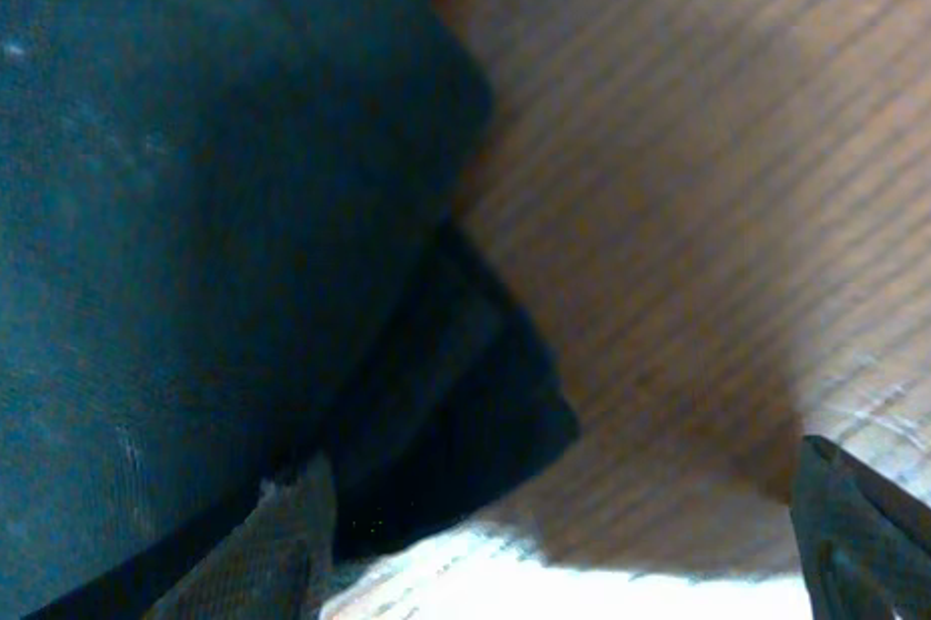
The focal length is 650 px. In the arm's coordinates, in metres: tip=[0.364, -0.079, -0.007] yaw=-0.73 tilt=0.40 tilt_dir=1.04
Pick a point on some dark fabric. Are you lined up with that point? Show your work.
Dark fabric: at (205, 91)
Going straight down, the gripper lands at: (560, 479)
Gap right in the image ≈ -0.052 m
Gap up in the image ≈ 0.058 m
Image right, in the arm's axes = (cos(yaw), sin(yaw)) = (cos(-0.73), sin(-0.73)) = (0.745, -0.667)
Image up, in the arm's axes = (-sin(yaw), cos(yaw)) = (0.667, 0.745)
Move = gap right × image right + gap up × image up = -0.052 × (0.745, -0.667) + 0.058 × (0.667, 0.745) = (0.000, 0.078) m
New position = tip + move = (0.364, -0.079) + (0.000, 0.078) = (0.364, -0.001) m
Length of the move = √(0.000² + 0.078²) = 0.078 m
Lined up (within 0.02 m)? 0.078 ≥ 0.02, so no
